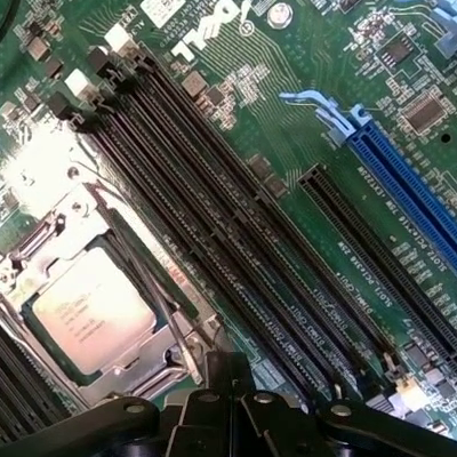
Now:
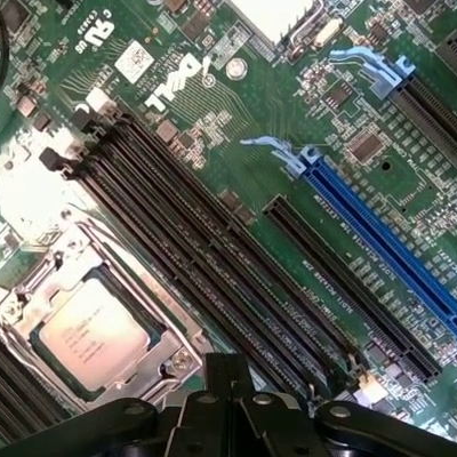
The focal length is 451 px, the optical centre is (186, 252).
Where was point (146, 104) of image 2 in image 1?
[173, 53]
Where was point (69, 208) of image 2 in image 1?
[76, 167]
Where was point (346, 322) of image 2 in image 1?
[383, 317]
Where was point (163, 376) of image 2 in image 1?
[168, 364]
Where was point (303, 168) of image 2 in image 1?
[351, 130]
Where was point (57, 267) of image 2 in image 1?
[58, 233]
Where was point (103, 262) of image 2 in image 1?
[110, 229]
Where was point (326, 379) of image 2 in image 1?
[355, 381]
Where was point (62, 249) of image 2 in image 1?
[65, 212]
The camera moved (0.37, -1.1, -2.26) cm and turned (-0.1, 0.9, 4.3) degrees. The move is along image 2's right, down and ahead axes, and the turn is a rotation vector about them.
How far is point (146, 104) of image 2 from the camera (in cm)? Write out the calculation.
Match in image 1: (173, 53)
Lens distortion: small
Corrected for the turn = (173, 53) rotated by (0.1, -0.9, -4.3) degrees = (151, 54)
Parallax in y = 54 - 104 = -50 px
Pixels from centre = 54 - 252 = -198 px
Depth = (focal length × move down - pixels from centre × move ahead) / parallax = (451 × (-1.1) - (-198) × (-2.26)) / (-50) = (-496.1 - 447.48) / (-50) = -943.58 / (-50) = 18.9 cm
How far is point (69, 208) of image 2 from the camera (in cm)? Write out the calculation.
Match in image 1: (76, 167)
Lens distortion: small
Corrected for the turn = (76, 167) rotated by (0.1, -0.9, -4.3) degrees = (62, 175)
Parallax in y = 175 - 208 = -33 px
Pixels from centre = 175 - 252 = -77 px
Depth = (focal length × move down - pixels from centre × move ahead) / parallax = (451 × (-1.1) - (-77) × (-2.26)) / (-33) = (-496.1 - 174.02) / (-33) = -670.12 / (-33) = 20.3 cm
